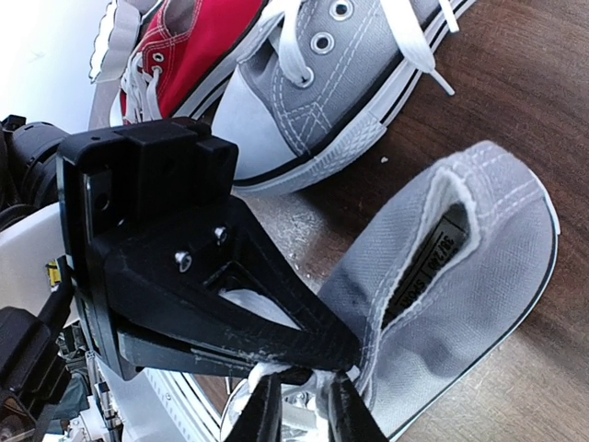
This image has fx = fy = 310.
Of the surface at (217,225) and the surface at (420,229), which is a longer way from the camera? Answer in JSON.

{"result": "surface at (217,225)"}

Along the viewing direction, how far away is the surface at (436,115) (mm)? Answer in JSON.

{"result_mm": 123}

I'd like the distance from the camera to the surface at (315,12). I need it in mm. Answer in JSON.

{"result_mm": 105}

Find the difference in distance from the camera, the surface at (272,81) versus the surface at (191,297). I need it in mm. Answer in JSON.

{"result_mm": 42}

Need depth of the surface at (238,315) from the camera. I need it in mm. Answer in JSON.

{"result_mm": 85}

